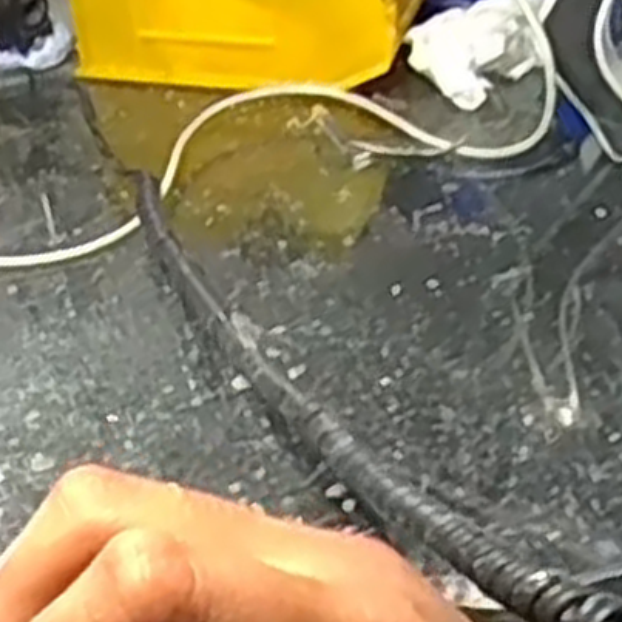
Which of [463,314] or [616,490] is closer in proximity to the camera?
[616,490]

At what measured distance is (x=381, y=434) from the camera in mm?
418

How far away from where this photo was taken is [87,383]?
44.5 cm

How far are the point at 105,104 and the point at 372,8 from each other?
0.470 ft

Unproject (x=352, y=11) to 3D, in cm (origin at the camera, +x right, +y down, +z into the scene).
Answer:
(1.9, -14.3, 59.7)

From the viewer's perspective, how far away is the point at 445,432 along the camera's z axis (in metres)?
0.418

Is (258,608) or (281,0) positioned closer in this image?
(258,608)

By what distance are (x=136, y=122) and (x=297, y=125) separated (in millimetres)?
82

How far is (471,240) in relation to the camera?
20.26 inches

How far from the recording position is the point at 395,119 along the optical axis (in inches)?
23.48

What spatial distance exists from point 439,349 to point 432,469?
6.4cm

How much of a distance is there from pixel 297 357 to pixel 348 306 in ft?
0.121

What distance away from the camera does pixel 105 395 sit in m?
0.440

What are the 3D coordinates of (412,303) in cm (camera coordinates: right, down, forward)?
(4.0, -0.3, 48.2)

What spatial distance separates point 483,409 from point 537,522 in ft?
0.182

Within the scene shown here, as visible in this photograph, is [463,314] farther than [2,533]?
Yes

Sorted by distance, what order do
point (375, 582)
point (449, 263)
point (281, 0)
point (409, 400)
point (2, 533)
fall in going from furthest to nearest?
point (281, 0), point (449, 263), point (409, 400), point (2, 533), point (375, 582)

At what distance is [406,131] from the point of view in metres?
0.592

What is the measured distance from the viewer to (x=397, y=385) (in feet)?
1.444

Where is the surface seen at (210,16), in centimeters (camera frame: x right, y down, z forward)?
(-5.1, -14.8, 61.9)

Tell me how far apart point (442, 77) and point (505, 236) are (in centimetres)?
12.9

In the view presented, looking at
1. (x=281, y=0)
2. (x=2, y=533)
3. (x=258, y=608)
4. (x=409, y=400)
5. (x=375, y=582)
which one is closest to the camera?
(x=258, y=608)

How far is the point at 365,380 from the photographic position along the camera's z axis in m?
0.444
